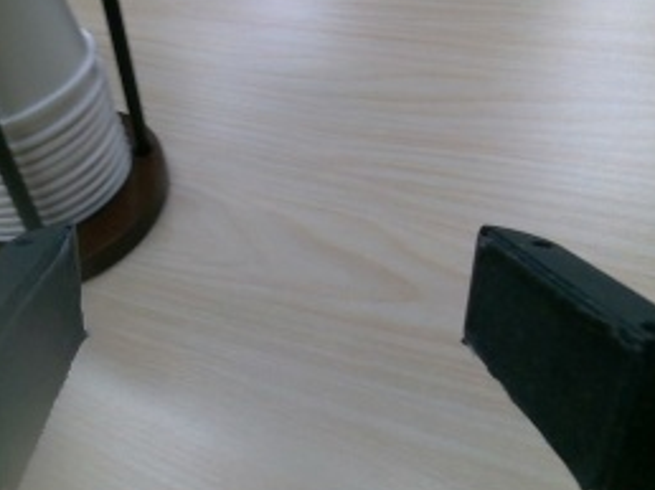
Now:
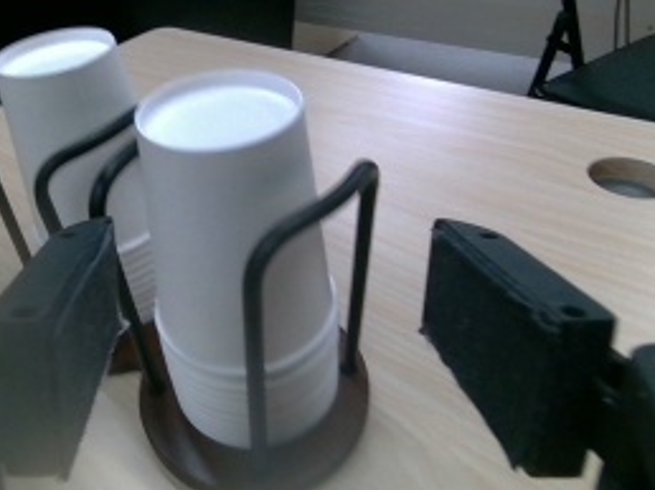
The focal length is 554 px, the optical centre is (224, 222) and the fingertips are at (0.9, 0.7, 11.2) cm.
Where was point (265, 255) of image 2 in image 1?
out of view
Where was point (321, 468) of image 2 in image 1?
[112, 241]
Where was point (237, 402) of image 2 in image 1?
out of view
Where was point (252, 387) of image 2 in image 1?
out of view
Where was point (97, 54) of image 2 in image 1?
out of view
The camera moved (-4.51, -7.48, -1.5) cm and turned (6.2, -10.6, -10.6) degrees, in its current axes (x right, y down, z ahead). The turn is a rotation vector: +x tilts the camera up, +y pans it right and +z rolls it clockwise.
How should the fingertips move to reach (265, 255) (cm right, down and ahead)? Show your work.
Same point in image 1: out of view, so can't triangulate
Estimated depth ≈ 15.6 cm
Right of the camera = (x − centre x) × depth ÷ focal length = (265 − 224) × 15.6 ÷ 554 = 1.2 cm
Down from the camera = (y − centre y) × depth ÷ focal length = (255 − 222) × 15.6 ÷ 554 = 0.9 cm
From the fingertips = (right, down, depth) − fingertips = (1.2, 0.9, 15.6) − (0.9, 0.7, 11.2) = (0.3, 0.2, 4.4) cm
If I closed now, would that point be between the fingertips? no
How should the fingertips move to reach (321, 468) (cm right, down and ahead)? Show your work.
Same point in image 1: (112, 241)
Lens distortion: small
Corrected for the turn = (112, 241) rotated by (-6.2, 10.6, 10.6) degrees = (208, 289)
Disparity in y = 289 − 468 = -179 px
Pixels from centre = 289 − 222 = 67 px
Depth = (focal length × move down − pixels from centre × move ahead) ÷ disparity = (554 × (-7.48) − 67 × (-1.5)) ÷ (-179) = (-4143.92 − (-100.5)) ÷ (-179) = -4043.42 ÷ (-179) = 22.6 cm
Right of the camera = (x − centre x) × depth ÷ focal length = (321 − 224) × 22.6 ÷ 554 = 4.0 cm
Down from the camera = (y − centre y) × depth ÷ focal length = (468 − 222) × 22.6 ÷ 554 = 10.0 cm
From the fingertips = (right, down, depth) − fingertips = (4.0, 10.0, 22.6) − (0.9, 0.7, 11.2) = (3.1, 9.3, 11.4) cm
If I closed now, would that point be between the fingertips? no
